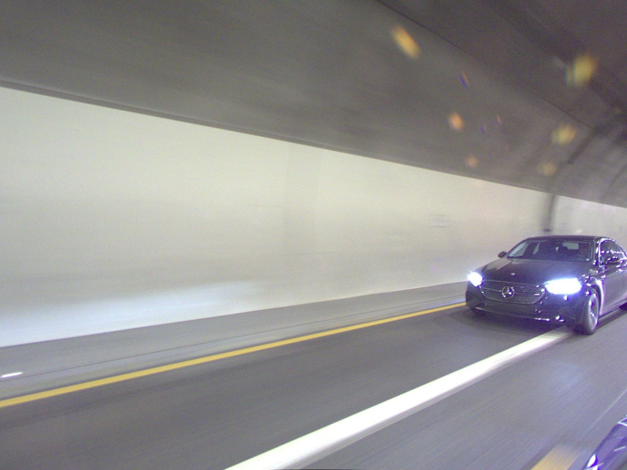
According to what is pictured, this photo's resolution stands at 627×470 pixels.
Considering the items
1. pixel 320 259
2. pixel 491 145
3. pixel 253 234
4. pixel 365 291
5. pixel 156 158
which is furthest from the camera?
pixel 491 145

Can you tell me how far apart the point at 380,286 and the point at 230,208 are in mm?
3928

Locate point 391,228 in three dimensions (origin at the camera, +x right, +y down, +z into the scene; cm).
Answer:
(192, -16, 950)

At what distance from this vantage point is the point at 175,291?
19.5 ft

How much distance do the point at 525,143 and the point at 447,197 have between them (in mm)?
3907

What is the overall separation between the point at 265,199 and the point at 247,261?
3.84 ft

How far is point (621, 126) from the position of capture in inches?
608

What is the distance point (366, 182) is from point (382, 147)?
854 mm

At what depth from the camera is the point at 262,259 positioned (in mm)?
7047

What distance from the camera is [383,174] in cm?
909

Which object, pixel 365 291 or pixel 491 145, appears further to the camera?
pixel 491 145

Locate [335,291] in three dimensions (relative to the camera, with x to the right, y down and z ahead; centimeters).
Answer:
(45, 110, 793)

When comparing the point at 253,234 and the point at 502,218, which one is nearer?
the point at 253,234

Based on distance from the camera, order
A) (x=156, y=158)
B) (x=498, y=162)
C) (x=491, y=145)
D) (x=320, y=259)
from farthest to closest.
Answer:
1. (x=498, y=162)
2. (x=491, y=145)
3. (x=320, y=259)
4. (x=156, y=158)

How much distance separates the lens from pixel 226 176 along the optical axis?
6.65 metres

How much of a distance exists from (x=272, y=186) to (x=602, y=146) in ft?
52.0

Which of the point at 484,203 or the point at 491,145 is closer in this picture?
the point at 491,145

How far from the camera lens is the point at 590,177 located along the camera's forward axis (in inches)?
692

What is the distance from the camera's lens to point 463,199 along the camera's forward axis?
11.5 m

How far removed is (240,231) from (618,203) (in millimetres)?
23891

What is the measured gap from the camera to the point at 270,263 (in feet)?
23.5

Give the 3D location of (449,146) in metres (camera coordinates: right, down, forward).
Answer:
(3.66, -2.28, 10.38)

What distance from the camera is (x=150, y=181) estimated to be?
5.91 metres
